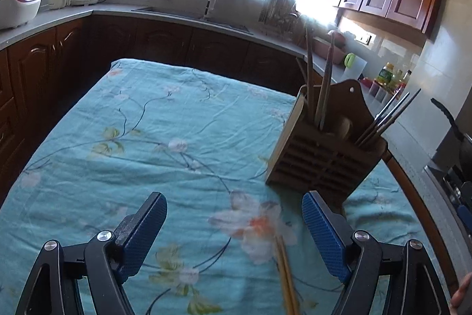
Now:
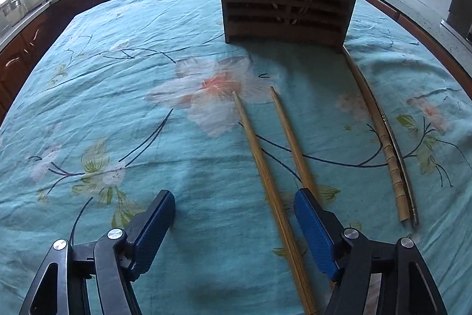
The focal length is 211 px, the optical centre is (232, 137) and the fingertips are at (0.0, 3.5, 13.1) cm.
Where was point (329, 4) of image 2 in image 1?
[346, 179]
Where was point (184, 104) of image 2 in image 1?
[238, 236]
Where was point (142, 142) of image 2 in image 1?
[209, 257]
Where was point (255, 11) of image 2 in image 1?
[295, 171]
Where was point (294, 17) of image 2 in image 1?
[319, 181]
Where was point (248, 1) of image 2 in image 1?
[295, 164]
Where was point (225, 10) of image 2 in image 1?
[276, 163]
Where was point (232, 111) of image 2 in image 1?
[270, 249]
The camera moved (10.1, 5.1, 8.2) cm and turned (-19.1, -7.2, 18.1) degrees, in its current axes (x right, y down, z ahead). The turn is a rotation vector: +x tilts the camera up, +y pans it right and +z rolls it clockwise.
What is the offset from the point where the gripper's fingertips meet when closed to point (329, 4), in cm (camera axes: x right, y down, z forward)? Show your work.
In image 1: (346, 179)
Lens distortion: too large to triangulate
Estimated depth: about 17.2 cm
Right of the camera: about 10.2 cm
Down from the camera: about -14.0 cm
From the fingertips = (right, down, depth) - fingertips = (10.2, -14.0, 17.2) - (0.0, 3.5, 13.1) = (10.2, -17.5, 4.1) cm
Between the fingers? no
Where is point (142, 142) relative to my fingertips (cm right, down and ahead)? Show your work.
In image 1: (209, 257)
Lens distortion: too large to triangulate
Estimated depth: about 14.7 cm
Right of the camera: about -6.7 cm
Down from the camera: about 0.3 cm
From the fingertips = (right, down, depth) - fingertips = (-6.7, 0.3, 14.7) - (0.0, 3.5, 13.1) = (-6.7, -3.2, 1.6) cm
Between the fingers? no
